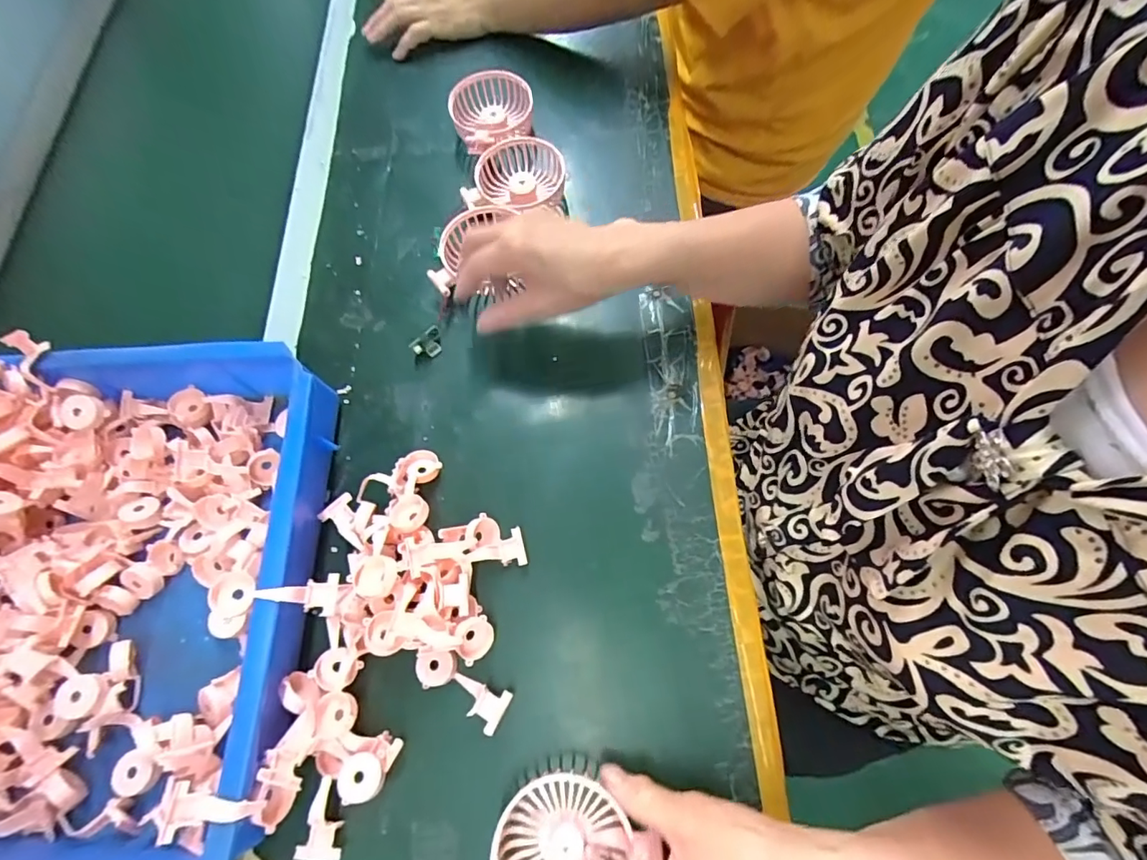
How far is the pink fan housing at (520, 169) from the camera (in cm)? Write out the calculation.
Edge pixels: (473, 173), (567, 173)
Real size ≈ 9.6 cm
Size in the image = 567 − 473 = 94 px
Focal length ≈ 510 px
Depth = focal length × real size ÷ size in the image = 510 × 9.6 ÷ 94 = 52.1 cm
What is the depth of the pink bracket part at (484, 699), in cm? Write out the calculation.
Edge pixels: (416, 656), (503, 716)
Real size ≈ 7.7 cm
Size in the image = √((503 − 416)² + (716 − 656)²) = 106 px
Depth = focal length × real size ÷ size in the image = 510 × 7.7 ÷ 106 = 37.0 cm
